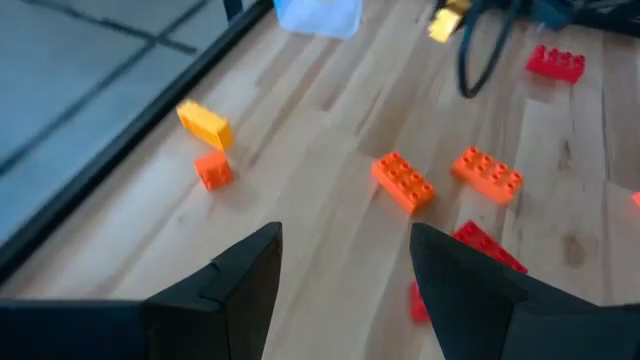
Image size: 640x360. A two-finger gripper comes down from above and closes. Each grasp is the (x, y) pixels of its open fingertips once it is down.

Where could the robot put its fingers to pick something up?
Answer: [[362, 187], [413, 156]]

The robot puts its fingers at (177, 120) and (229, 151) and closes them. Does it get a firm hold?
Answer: Yes

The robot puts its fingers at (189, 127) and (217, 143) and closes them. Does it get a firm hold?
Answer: No

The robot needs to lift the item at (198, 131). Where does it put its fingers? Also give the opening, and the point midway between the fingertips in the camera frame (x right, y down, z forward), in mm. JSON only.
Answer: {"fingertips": [[175, 125], [240, 140]], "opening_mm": 87, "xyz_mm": [-137, -59, 383]}

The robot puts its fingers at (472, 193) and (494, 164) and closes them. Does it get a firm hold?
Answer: Yes

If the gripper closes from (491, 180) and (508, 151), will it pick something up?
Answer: No

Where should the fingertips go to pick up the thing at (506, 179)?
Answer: [[453, 159], [517, 200]]

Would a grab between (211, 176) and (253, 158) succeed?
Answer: No

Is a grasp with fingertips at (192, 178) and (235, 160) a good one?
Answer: Yes

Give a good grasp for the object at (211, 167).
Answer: [[195, 193], [237, 160]]

